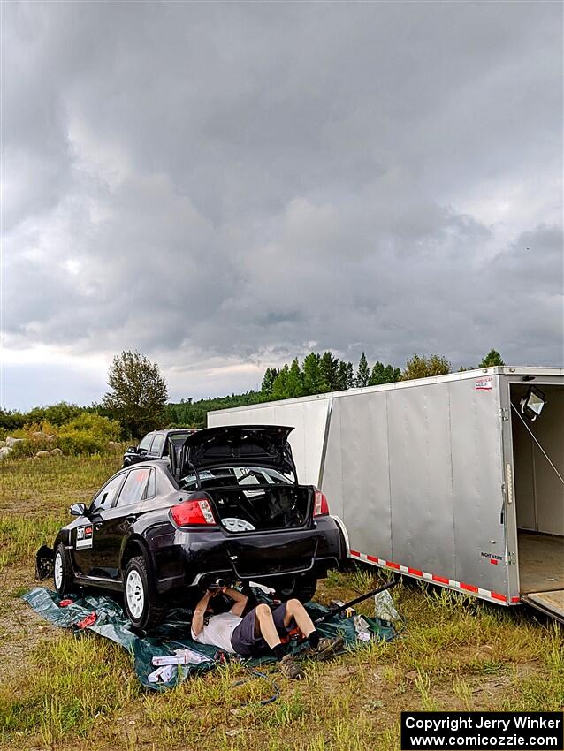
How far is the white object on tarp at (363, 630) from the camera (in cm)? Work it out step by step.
Opposite edges: (360, 614), (366, 643)
Real span: about 27.1 cm
Apparent span = sqrt((366 - 360)^2 + (643 - 614)^2) = 30 px
Focal length: about 720 px
Distance = focal length * real span / apparent span = 720 * 27.1 / 30 = 650.4 cm
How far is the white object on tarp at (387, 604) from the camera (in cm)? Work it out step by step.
Opposite edges: (380, 591), (393, 622)
Real span: about 32.5 cm
Apparent span = sqrt((393 - 380)^2 + (622 - 591)^2) = 34 px
Distance = focal length * real span / apparent span = 720 * 32.5 / 34 = 688.2 cm
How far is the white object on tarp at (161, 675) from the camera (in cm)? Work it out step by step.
Opposite edges: (147, 675), (175, 675)
Real span: about 21.3 cm
Apparent span = 175 - 147 = 28 px
Distance = focal length * real span / apparent span = 720 * 21.3 / 28 = 547.7 cm
